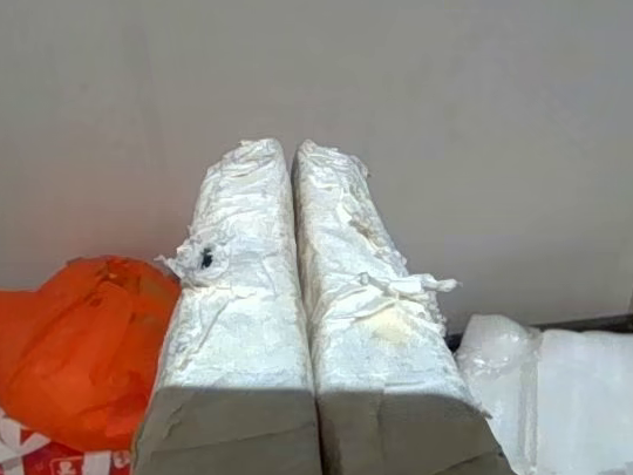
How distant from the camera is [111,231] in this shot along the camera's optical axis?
2.541 feet

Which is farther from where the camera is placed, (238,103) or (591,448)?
(591,448)

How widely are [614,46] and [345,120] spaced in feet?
0.828

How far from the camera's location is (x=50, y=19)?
0.604m

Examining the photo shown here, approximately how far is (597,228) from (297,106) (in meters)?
0.393

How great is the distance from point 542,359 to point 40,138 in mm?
558

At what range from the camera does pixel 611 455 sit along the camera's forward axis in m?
0.772

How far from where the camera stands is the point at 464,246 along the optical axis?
87.9 centimetres

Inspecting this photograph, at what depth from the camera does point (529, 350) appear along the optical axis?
84.6 cm

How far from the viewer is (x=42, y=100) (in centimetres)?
65.4

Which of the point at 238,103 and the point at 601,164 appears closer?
the point at 238,103

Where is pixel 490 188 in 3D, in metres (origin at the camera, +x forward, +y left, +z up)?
(0.821, -0.178, 0.052)

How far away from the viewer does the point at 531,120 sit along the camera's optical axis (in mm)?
769

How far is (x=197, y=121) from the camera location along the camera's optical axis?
0.700 meters

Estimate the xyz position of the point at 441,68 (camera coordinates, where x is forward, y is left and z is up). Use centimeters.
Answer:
(70.8, -11.1, 15.4)

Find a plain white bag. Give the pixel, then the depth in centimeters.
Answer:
(601,418), 79.5 centimeters

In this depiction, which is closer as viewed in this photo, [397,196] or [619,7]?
[619,7]

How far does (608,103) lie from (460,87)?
15.4 centimetres
